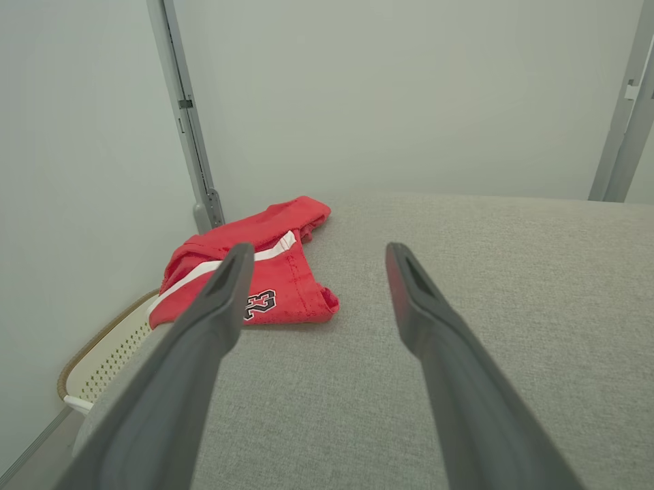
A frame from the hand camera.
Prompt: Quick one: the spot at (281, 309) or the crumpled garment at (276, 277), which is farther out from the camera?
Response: The crumpled garment at (276, 277)

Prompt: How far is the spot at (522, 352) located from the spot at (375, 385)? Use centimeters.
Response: 11.4 centimeters

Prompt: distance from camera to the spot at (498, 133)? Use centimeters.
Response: 74.0 centimeters

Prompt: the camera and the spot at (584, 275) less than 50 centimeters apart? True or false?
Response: True

